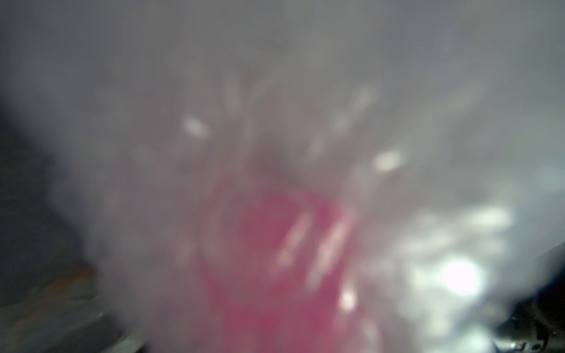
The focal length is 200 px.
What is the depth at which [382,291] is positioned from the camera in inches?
4.27

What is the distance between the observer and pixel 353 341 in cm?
8.7

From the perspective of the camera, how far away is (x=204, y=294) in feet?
0.238

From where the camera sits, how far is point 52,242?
0.058 metres

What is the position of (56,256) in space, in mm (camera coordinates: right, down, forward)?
(-68, 23, 59)

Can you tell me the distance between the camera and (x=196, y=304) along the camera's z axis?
0.072 metres

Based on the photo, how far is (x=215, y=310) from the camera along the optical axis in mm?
80

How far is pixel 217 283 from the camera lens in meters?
0.074

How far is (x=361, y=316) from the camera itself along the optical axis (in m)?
0.083

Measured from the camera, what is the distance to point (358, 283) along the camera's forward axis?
86 mm
